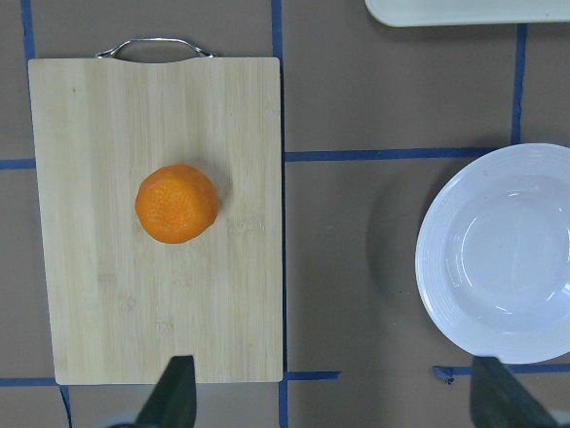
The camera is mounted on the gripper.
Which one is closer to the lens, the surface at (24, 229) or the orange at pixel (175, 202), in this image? The orange at pixel (175, 202) is the nearer one.
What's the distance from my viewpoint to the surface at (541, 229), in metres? The depth is 0.469 metres.
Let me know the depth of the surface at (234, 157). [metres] Depth: 0.452 metres.
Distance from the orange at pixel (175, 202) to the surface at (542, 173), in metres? Somewhere around 0.348 metres.
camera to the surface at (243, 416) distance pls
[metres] The surface at (243, 416) sits about 0.500 metres away.
